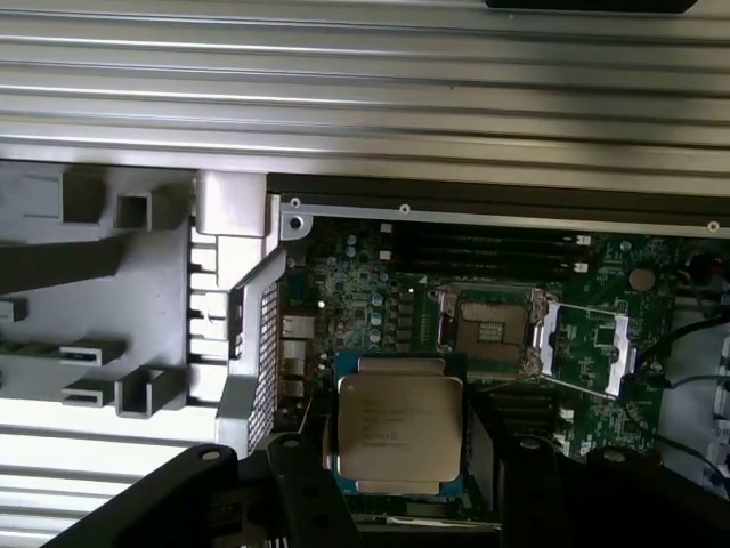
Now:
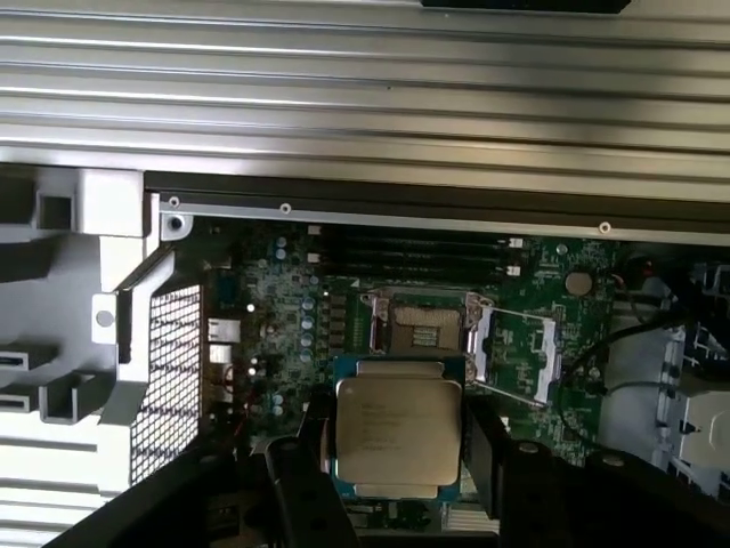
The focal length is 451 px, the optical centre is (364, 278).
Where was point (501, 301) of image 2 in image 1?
[565, 297]
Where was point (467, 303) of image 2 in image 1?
[532, 298]
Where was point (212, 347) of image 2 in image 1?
[286, 343]
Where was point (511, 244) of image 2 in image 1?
[579, 242]
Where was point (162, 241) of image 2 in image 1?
[281, 241]
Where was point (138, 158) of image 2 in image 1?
[206, 157]
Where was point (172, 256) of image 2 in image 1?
[284, 255]
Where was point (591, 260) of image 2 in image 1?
[654, 257]
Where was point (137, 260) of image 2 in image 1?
[255, 259]
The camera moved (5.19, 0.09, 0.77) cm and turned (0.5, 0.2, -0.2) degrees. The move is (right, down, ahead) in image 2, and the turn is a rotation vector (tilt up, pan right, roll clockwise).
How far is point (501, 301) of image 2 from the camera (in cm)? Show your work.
In image 1: (565, 297)
Lens distortion: small
Corrected for the turn = (565, 297) rotated by (-0.5, -0.2, 0.2) degrees = (563, 302)
Parallax in x = 563 − 501 = 62 px
Pixels from centre = 563 − 364 = 199 px
Depth = (focal length × move right − pixels from centre × move ahead) ÷ parallax = (451 × 5.19 − 199 × 0.77) ÷ 62 = (2340.69 − 153.23) ÷ 62 = 2187.46 ÷ 62 = 35.3 cm
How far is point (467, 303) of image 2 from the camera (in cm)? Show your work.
In image 1: (532, 298)
Lens distortion: small
Corrected for the turn = (532, 298) rotated by (-0.5, -0.2, 0.2) degrees = (530, 302)
Parallax in x = 530 − 467 = 63 px
Pixels from centre = 530 − 364 = 166 px
Depth = (focal length × move right − pixels from centre × move ahead) ÷ parallax = (451 × 5.19 − 166 × 0.77) ÷ 63 = (2340.69 − 127.82) ÷ 63 = 2212.87 ÷ 63 = 35.1 cm
